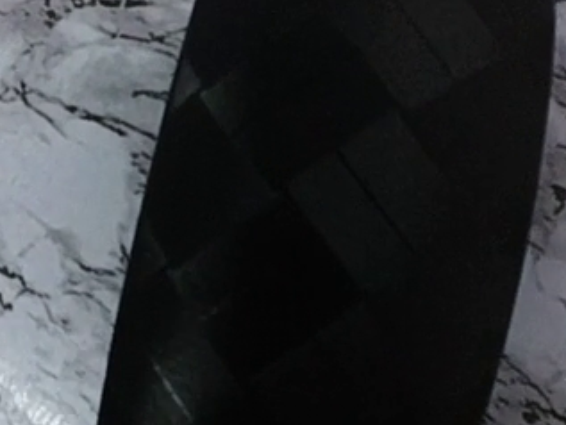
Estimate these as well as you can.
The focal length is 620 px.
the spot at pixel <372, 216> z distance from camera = 9 cm.
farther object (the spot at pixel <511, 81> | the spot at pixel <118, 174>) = The spot at pixel <118, 174>.
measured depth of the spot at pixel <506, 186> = 9 cm.
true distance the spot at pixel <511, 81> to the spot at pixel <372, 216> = 3 cm.
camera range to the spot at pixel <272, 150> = 9 cm.
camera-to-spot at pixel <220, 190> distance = 9 cm.
